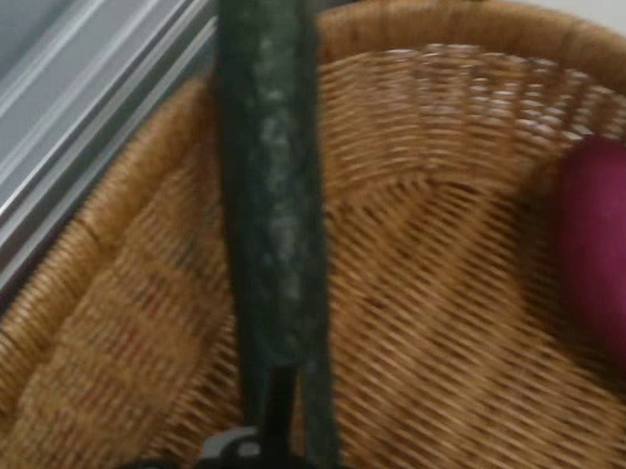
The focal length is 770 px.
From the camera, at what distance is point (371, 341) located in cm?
32.0

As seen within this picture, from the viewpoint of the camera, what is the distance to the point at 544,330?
31.9cm

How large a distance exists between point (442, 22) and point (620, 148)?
0.088 metres

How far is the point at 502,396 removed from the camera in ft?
1.011

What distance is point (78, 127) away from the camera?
0.418 m

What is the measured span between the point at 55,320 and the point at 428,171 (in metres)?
0.173

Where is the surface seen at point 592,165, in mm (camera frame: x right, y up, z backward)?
(112, 28, -311)

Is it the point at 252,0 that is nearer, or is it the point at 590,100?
the point at 252,0

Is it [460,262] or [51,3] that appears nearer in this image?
[460,262]

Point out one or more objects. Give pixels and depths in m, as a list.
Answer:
- cucumber (267, 188): 0.258 m
- magenta vegetable (625, 266): 0.290 m
- basket floor (452, 327): 0.322 m

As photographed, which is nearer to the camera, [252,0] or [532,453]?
[252,0]

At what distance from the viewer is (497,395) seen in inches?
12.15

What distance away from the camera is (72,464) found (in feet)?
0.939

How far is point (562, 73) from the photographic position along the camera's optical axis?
319 mm

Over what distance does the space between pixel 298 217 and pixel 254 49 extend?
0.192 feet

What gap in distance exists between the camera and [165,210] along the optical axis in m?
0.302

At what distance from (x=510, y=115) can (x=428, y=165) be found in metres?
0.041

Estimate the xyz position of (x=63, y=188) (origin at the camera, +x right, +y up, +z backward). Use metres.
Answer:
(-0.134, 0.025, -0.419)
